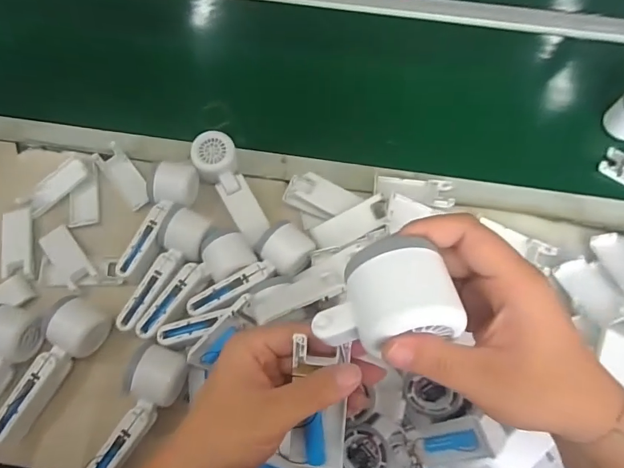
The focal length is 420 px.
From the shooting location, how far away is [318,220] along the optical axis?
0.557m

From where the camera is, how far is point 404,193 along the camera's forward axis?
582 millimetres

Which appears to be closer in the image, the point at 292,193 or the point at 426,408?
the point at 426,408

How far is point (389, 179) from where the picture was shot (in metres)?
0.593

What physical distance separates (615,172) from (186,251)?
601 mm

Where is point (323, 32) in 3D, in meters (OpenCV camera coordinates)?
(0.018, -0.366, 0.790)

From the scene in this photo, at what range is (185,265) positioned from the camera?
490 millimetres

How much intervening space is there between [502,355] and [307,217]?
14.30 inches

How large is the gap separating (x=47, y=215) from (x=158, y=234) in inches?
6.85

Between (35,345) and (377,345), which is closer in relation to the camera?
(377,345)

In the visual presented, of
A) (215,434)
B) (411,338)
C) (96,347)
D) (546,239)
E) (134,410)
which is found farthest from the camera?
(546,239)

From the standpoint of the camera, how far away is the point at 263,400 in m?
0.261

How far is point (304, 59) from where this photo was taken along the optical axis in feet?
2.604

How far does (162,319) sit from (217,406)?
0.757ft

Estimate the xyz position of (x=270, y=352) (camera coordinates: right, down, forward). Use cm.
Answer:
(-3.0, 8.2, 28.3)

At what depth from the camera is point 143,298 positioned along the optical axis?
18.64 inches

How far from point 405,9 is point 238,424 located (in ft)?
2.467

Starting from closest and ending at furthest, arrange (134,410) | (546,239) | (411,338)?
1. (411,338)
2. (134,410)
3. (546,239)

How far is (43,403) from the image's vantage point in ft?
1.445

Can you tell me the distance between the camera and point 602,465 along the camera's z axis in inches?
9.51

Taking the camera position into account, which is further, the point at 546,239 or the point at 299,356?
the point at 546,239

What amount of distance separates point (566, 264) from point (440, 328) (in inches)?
16.06

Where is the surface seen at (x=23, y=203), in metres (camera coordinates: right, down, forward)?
(-0.402, -0.042, 0.554)
